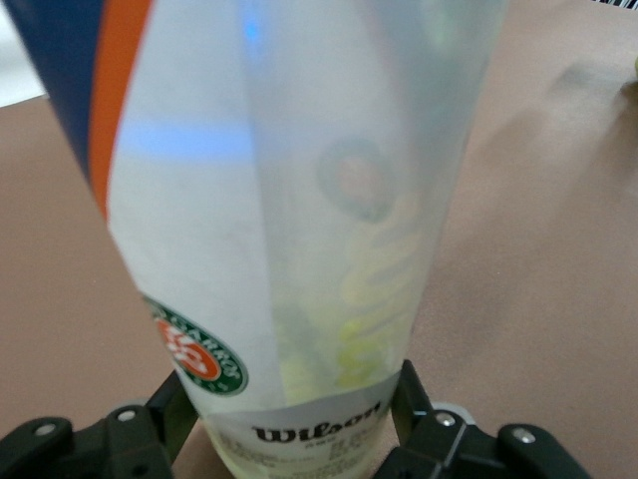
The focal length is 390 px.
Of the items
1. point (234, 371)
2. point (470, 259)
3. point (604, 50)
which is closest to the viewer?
point (234, 371)

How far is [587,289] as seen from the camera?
262mm

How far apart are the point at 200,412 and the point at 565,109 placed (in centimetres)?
53.4

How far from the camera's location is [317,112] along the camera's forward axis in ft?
0.18

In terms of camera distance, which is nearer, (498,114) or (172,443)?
(172,443)

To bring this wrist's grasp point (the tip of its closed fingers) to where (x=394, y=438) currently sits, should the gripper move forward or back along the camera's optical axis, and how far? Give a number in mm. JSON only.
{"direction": "forward", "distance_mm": 21}

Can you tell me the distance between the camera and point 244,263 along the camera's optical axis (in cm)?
6.9

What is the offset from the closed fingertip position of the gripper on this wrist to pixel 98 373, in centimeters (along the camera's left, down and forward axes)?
(10.5, 0.4, 3.3)

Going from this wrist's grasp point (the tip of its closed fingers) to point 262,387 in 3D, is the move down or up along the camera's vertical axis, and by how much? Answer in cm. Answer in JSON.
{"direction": "up", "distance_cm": 2.7}

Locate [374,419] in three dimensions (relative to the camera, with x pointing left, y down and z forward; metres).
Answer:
(-0.017, 0.057, 0.125)

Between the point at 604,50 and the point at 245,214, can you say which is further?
the point at 604,50

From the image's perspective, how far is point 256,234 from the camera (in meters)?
0.07

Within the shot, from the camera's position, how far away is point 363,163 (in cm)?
6.2

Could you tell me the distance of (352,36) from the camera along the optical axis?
0.170ft

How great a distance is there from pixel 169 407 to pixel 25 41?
4.19 inches

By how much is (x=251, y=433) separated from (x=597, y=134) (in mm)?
492

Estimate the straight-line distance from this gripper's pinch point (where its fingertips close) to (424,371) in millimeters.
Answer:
82

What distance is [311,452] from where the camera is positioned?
0.376 ft

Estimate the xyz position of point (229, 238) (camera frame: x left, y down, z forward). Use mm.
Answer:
(16, -1, 66)

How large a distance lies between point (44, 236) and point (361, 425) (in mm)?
254

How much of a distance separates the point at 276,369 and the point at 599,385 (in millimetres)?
211

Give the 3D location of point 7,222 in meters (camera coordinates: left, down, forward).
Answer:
(0.219, -0.015, 0.267)

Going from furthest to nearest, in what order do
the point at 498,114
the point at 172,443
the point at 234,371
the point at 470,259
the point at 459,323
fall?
the point at 498,114 → the point at 470,259 → the point at 459,323 → the point at 172,443 → the point at 234,371

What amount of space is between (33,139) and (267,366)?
1.218ft

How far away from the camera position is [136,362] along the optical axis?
0.665ft

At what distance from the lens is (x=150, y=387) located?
194mm
